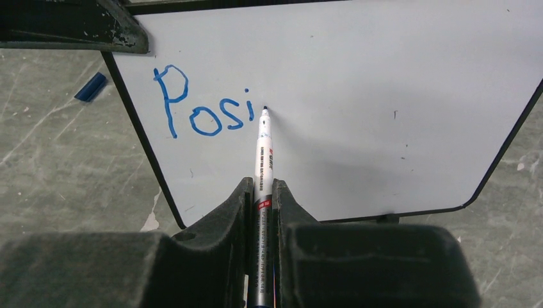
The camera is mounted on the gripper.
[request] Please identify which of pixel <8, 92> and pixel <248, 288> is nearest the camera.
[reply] pixel <248, 288>
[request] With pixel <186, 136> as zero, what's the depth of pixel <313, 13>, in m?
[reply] -0.047 metres
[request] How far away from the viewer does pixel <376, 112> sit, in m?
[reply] 0.207 metres
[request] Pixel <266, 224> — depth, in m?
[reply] 0.124 metres
